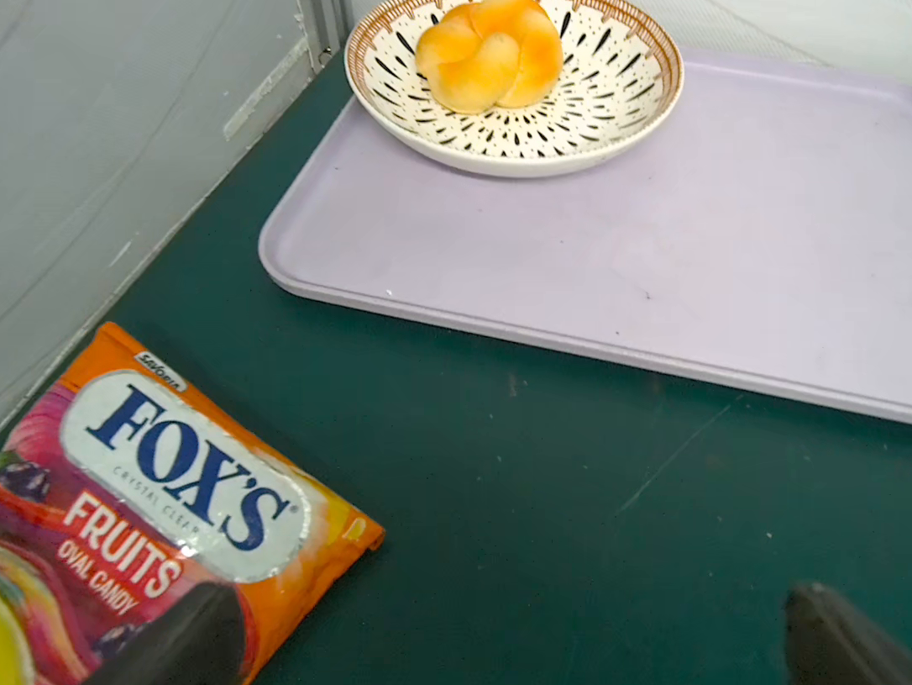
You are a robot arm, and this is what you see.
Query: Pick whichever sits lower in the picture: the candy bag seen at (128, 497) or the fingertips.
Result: the fingertips
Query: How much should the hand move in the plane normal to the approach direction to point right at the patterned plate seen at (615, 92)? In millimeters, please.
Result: 69 millimeters right, then 34 millimeters up
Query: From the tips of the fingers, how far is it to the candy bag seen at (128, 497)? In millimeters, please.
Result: about 157 millimeters
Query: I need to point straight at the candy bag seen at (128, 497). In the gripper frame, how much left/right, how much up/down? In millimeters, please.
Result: 126 millimeters left, then 52 millimeters down
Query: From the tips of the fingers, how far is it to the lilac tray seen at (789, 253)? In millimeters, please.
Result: about 258 millimeters
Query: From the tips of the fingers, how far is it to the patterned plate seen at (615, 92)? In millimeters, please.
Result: about 330 millimeters
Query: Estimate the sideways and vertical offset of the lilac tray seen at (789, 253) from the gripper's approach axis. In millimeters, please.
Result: 147 millimeters right, then 26 millimeters down
